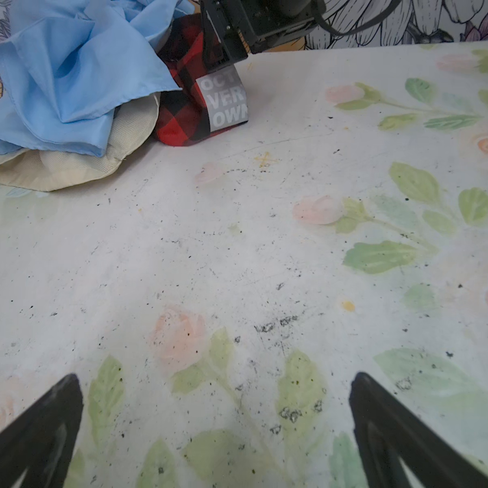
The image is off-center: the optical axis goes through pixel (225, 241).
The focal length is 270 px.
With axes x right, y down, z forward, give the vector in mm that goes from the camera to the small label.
(2, -168, 328)
